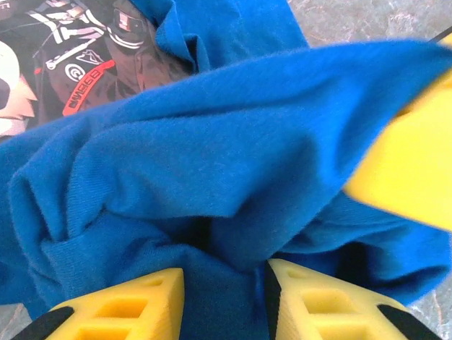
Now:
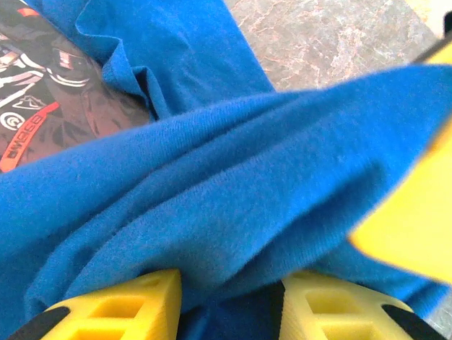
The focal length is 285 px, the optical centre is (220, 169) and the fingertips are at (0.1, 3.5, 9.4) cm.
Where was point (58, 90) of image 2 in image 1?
[115, 49]
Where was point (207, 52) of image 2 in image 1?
[256, 23]
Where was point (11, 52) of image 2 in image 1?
[78, 6]
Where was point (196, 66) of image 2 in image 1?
[244, 35]
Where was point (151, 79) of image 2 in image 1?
[200, 47]
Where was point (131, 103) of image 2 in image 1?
[179, 68]
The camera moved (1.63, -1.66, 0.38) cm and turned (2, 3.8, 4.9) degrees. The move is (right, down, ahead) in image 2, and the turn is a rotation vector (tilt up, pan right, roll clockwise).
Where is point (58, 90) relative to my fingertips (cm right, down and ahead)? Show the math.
Same point in image 1: (115, 49)
Lens distortion: small
With the camera's turn undone = (115, 49) rotated by (-2, -3.8, -4.9) degrees = (85, 68)
Disparity in x = 85 − 58 = 27 px
Pixels from centre = 85 − 220 = -135 px
Depth = (focal length × move right − pixels from centre × move ahead) / disparity = (285 × 1.63 − (-135) × 0.38) / 27 = (464.55 − (-51.3)) / 27 = 515.85 / 27 = 19.1 cm
Right of the camera ≈ -11.0 cm
Down from the camera ≈ -5.4 cm
Offset = (right, down, depth) − fingertips = (-11.0, -5.4, 19.1) − (0.1, 3.5, 9.4) = (-11.1, -8.9, 9.7) cm
Between the fingers? no
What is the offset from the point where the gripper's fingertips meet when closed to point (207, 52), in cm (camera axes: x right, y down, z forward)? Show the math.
Same point in image 1: (256, 23)
Lens distortion: small
With the camera's turn undone = (256, 23) rotated by (-2, -3.8, -4.9) degrees = (225, 34)
Disparity in x = 225 − 207 = 18 px
Pixels from centre = 225 − 220 = 5 px
Depth = (focal length × move right − pixels from centre × move ahead) / disparity = (285 × 1.63 − 5 × 0.38) / 18 = (464.55 − 1.9) / 18 = 462.65 / 18 = 25.7 cm
Right of the camera = (x − centre x) × depth / focal length = (207 − 220) × 25.7 / 285 = -1.2 cm
Down from the camera = (y − centre y) × depth / focal length = (52 − 169) × 25.7 / 285 = -10.6 cm
Offset = (right, down, depth) − fingertips = (-1.2, -10.6, 25.7) − (0.1, 3.5, 9.4) = (-1.3, -14.1, 16.3) cm
Between the fingers? no
